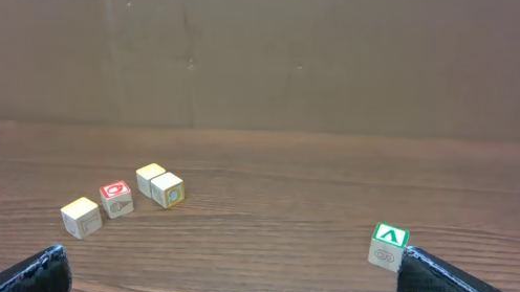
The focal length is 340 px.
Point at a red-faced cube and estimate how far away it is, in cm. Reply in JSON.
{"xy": [114, 193], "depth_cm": 40.6}
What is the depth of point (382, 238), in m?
0.318
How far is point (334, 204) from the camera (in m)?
0.418
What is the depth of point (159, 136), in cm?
61.6
